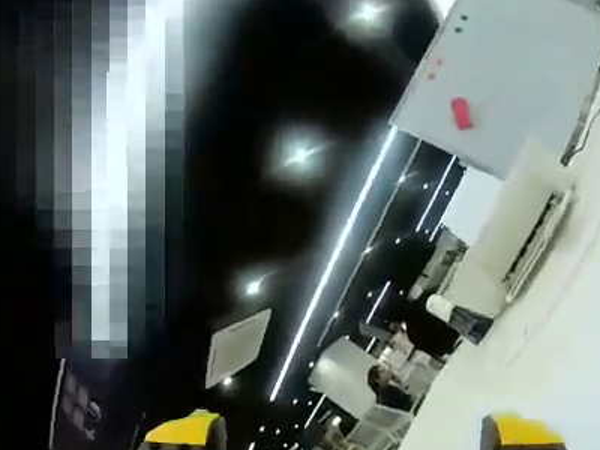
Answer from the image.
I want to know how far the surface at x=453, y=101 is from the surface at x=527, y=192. about 52.4 cm
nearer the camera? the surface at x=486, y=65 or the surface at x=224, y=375 the surface at x=486, y=65
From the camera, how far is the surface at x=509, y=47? about 80.7 cm
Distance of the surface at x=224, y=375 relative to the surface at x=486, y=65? about 380.6 cm
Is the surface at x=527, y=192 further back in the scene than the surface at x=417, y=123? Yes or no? no
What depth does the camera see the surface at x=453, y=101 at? about 93.5 cm
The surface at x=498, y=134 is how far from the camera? about 85.6 cm
